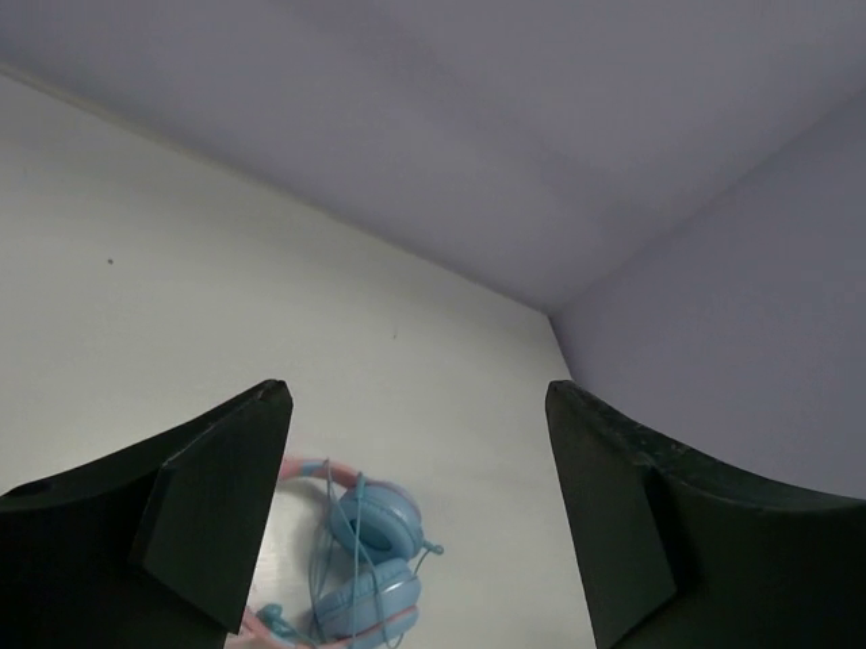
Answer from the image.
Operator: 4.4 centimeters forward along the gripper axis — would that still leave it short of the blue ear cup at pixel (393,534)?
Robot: Yes
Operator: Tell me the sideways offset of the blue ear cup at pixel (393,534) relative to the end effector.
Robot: Left: 3.3 centimeters
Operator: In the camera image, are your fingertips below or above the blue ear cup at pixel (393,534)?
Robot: Above
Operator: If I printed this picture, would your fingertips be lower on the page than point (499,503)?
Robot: No
